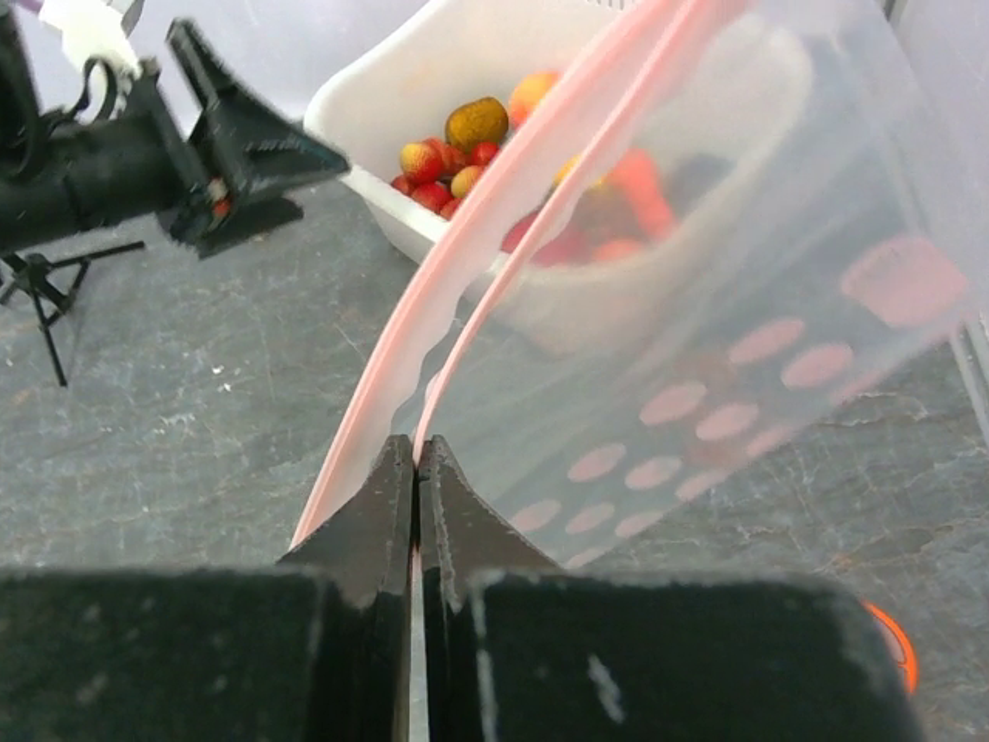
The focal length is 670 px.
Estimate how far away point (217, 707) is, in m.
0.03
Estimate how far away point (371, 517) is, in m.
0.10
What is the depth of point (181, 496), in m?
0.58
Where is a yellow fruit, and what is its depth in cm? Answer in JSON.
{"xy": [475, 122], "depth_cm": 64.7}
